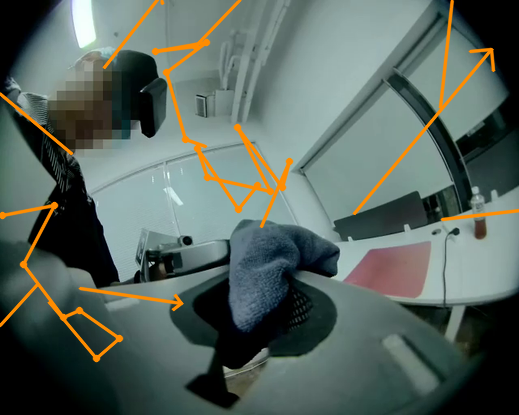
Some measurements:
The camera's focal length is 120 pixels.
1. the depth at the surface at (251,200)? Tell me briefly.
1261 millimetres or so.
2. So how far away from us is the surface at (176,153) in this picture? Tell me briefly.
About 1235 millimetres from the camera.
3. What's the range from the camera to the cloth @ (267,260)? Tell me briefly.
76 millimetres.
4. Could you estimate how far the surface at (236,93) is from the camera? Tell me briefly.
Depth: 1151 millimetres.
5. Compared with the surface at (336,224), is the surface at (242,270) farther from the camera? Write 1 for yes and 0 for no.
0
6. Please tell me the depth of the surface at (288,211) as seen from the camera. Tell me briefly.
Around 1320 millimetres.
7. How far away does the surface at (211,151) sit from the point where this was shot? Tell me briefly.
I'd say 1342 millimetres.
